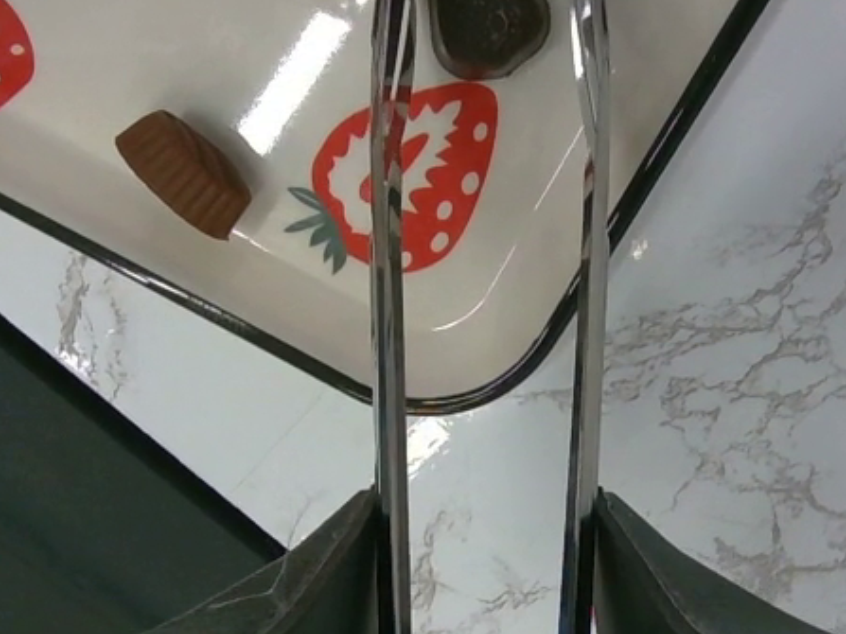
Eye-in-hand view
the tray located at x=462, y=311 left/right from fingers	left by 0.007 m
forward reach from the fingertips to the dark chocolate located at x=485, y=6	0.109 m
